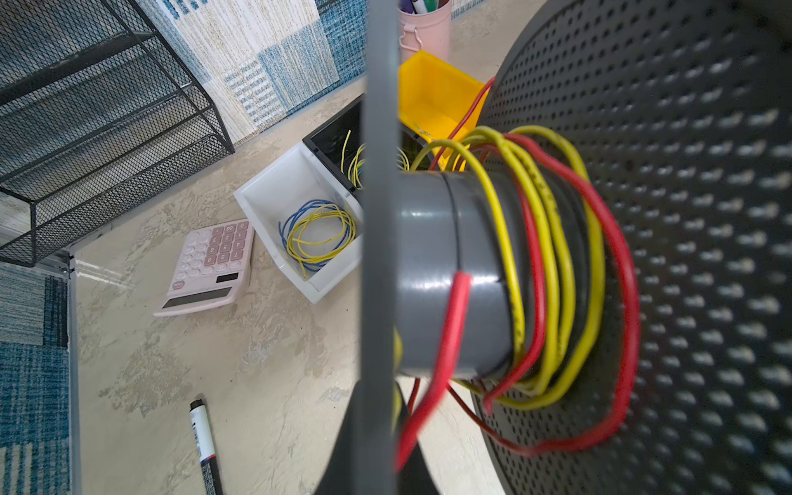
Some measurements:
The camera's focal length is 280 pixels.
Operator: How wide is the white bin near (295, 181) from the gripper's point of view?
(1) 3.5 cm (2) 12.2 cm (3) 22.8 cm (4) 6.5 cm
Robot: 2
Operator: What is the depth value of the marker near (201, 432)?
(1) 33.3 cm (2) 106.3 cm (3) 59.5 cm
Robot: 1
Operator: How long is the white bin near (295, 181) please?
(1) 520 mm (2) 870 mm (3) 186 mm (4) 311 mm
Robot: 3
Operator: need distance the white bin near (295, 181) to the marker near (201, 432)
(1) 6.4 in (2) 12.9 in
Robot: 2
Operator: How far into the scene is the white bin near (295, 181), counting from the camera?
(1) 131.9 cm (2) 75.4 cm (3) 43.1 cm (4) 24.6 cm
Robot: 3
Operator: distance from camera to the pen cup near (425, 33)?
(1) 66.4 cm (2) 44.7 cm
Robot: 2
